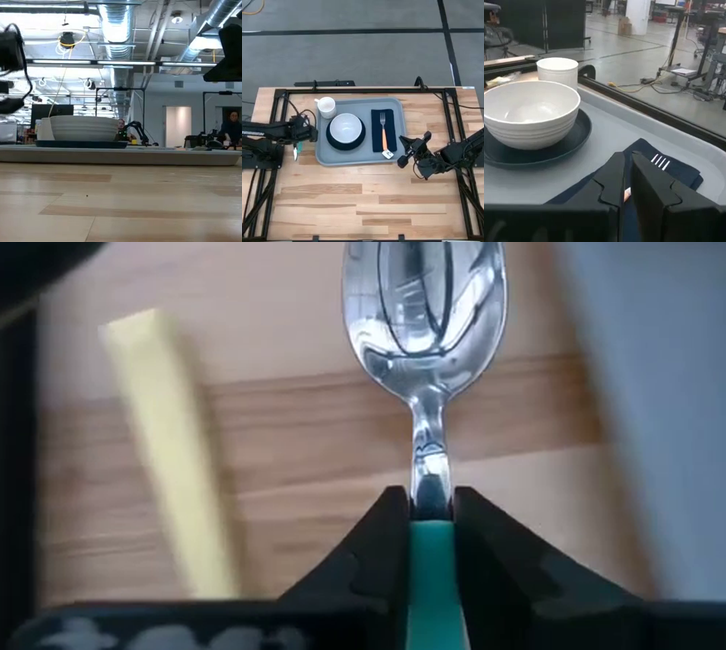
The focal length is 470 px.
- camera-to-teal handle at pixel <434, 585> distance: 93 millimetres
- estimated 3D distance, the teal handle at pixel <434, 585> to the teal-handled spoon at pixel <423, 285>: 64 millimetres
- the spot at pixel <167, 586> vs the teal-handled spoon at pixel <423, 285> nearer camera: the teal-handled spoon at pixel <423, 285>
